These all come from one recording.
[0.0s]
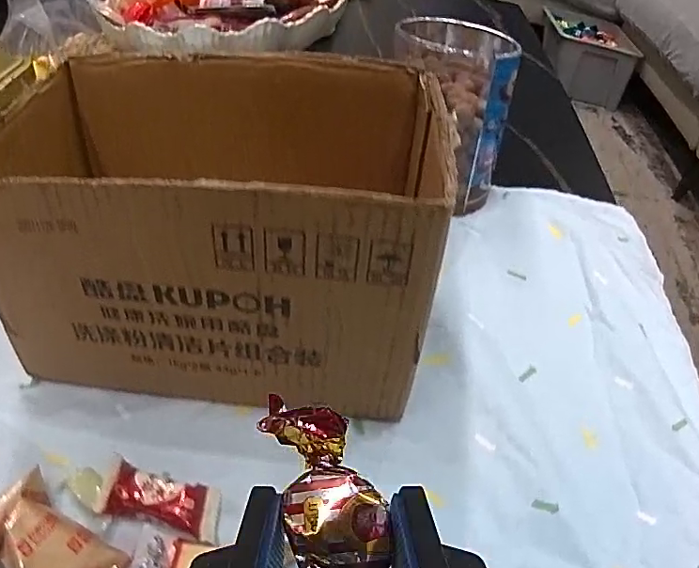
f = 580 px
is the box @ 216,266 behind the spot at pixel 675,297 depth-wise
No
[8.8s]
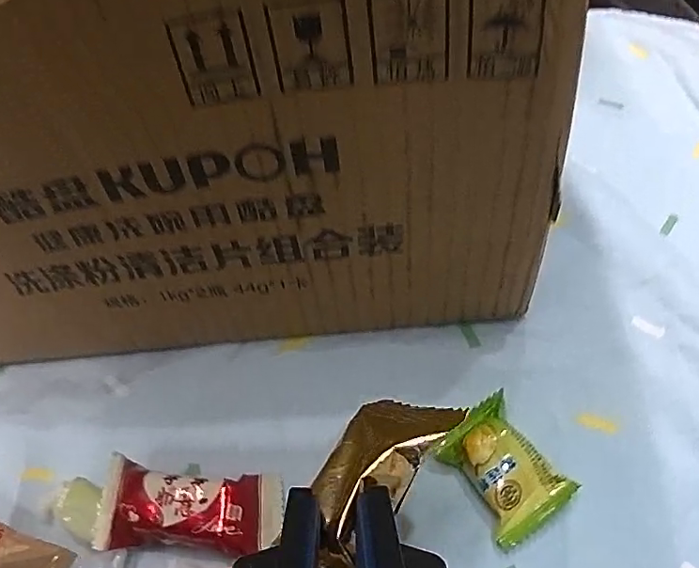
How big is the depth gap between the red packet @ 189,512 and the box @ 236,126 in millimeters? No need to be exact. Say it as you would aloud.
Twenty-eight millimetres
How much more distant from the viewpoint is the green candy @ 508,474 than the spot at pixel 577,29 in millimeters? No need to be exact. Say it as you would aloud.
Fifty millimetres
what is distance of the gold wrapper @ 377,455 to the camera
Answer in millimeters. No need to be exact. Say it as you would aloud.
One hundred twenty-one millimetres
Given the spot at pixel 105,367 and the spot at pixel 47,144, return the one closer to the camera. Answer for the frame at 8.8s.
The spot at pixel 47,144
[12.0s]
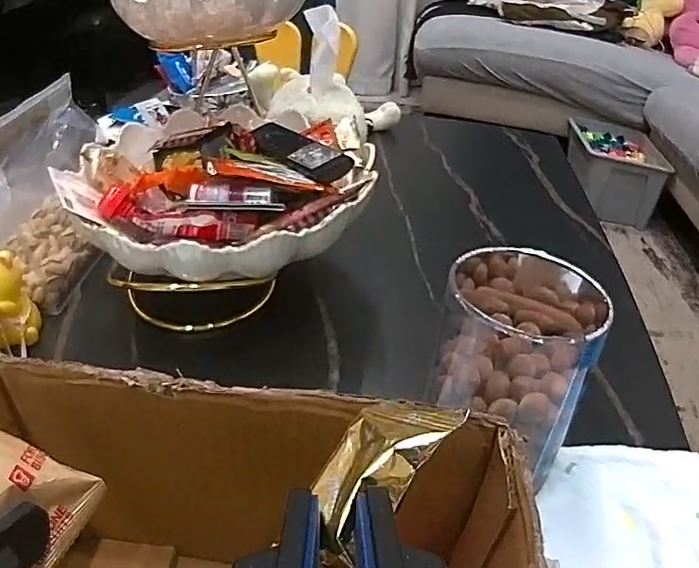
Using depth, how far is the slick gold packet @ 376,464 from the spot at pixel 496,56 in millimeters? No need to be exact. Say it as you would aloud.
One thousand seven hundred seventy-five millimetres
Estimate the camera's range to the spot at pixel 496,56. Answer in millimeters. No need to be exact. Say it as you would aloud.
One thousand six hundred sixty-five millimetres
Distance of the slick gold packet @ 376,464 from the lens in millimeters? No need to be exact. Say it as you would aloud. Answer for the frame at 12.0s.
One hundred twenty millimetres
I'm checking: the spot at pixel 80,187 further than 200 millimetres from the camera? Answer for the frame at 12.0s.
Yes
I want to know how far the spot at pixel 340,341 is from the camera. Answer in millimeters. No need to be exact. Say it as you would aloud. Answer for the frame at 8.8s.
Two hundred fifteen millimetres
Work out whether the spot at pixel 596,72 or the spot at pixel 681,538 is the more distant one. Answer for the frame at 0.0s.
The spot at pixel 596,72
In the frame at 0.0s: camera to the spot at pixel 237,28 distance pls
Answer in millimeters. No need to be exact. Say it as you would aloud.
Five hundred twenty-one millimetres
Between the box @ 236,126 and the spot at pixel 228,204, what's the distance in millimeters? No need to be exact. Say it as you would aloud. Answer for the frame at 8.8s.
Twenty-eight millimetres
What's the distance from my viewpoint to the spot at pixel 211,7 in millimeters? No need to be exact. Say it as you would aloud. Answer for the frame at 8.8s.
One hundred ten millimetres
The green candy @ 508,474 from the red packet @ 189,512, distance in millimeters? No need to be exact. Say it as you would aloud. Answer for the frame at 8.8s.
One hundred millimetres
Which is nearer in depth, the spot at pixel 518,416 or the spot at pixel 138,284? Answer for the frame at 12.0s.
The spot at pixel 518,416
